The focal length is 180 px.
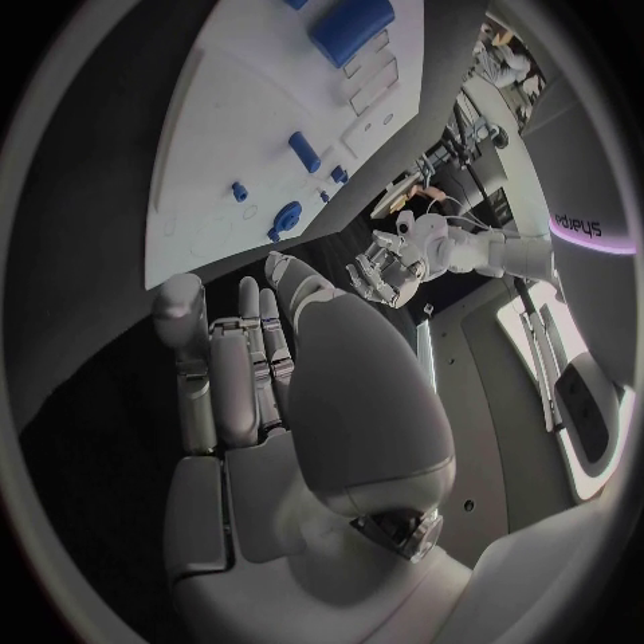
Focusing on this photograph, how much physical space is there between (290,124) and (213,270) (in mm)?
229

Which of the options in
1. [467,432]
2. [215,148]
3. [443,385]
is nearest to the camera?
[215,148]

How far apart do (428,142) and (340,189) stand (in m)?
0.435

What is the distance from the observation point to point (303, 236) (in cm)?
51.2

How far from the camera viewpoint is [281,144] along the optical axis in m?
0.156

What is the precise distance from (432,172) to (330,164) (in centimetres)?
131.6

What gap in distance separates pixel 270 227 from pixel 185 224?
17.8cm

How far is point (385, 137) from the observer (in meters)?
0.276

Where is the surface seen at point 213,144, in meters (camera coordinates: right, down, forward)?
(-0.083, -0.113, 0.102)

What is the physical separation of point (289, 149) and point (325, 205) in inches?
10.48

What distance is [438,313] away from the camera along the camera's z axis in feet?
8.134

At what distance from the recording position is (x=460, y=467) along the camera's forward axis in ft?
3.231

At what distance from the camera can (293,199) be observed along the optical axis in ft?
0.930

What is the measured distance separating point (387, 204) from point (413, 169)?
1.405ft

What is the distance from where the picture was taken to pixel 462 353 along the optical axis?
1.703 m

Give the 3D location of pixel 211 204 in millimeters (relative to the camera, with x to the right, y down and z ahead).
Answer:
(-113, -99, 155)

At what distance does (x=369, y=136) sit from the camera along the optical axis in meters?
0.239

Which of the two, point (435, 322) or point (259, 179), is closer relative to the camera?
point (259, 179)

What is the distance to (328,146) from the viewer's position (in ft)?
0.700

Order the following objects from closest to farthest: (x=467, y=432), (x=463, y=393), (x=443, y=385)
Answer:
(x=467, y=432) < (x=463, y=393) < (x=443, y=385)

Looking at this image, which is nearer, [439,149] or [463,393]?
[439,149]

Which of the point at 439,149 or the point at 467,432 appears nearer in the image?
the point at 439,149

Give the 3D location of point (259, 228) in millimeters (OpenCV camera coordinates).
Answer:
(-101, -129, 286)
